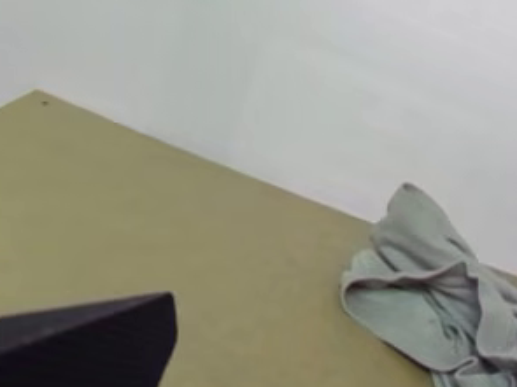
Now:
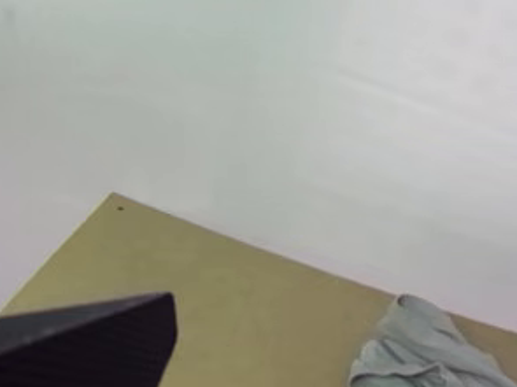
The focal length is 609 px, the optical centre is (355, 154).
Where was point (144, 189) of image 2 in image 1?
[74, 92]
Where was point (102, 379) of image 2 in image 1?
on the gripper
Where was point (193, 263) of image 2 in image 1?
[134, 166]
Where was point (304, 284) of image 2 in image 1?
[267, 199]
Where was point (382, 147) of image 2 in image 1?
[366, 34]
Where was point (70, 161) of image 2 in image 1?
out of view
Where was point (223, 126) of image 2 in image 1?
[179, 6]
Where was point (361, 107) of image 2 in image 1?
out of view
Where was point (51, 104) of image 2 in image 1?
out of view
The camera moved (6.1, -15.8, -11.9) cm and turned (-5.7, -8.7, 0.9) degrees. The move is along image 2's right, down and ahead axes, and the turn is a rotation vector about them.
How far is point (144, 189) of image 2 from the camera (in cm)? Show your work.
In image 1: (74, 92)
Lens distortion: too large to triangulate
Depth by eye ≈ 68.9 cm
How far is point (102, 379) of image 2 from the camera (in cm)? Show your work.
In image 1: it moves with the camera, so can't triangulate
Depth by eye ≈ 7.7 cm
